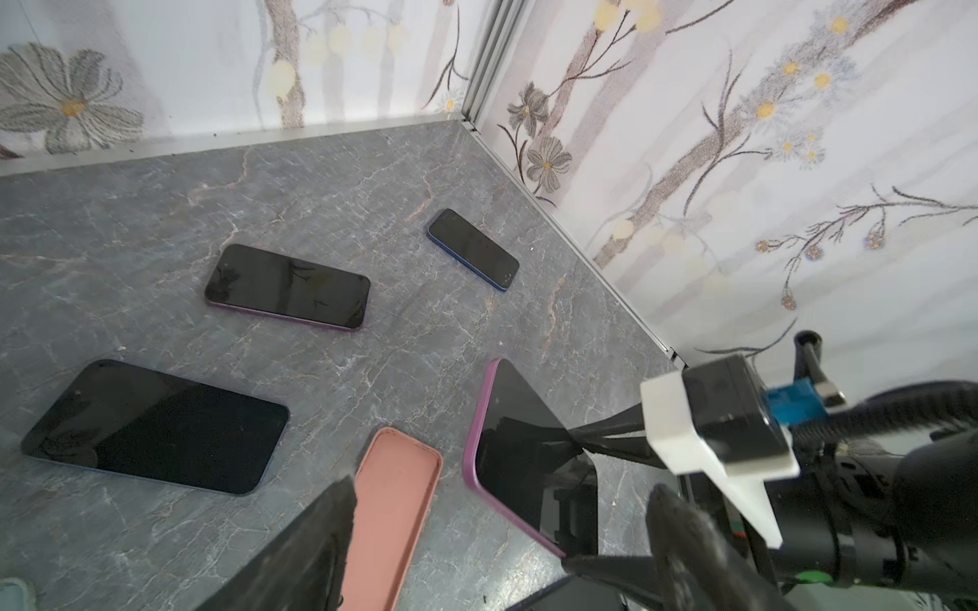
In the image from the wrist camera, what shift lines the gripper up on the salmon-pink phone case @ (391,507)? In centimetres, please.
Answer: left 9.8 centimetres, down 21.2 centimetres
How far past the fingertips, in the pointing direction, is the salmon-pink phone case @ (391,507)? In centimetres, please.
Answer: 14.1 centimetres
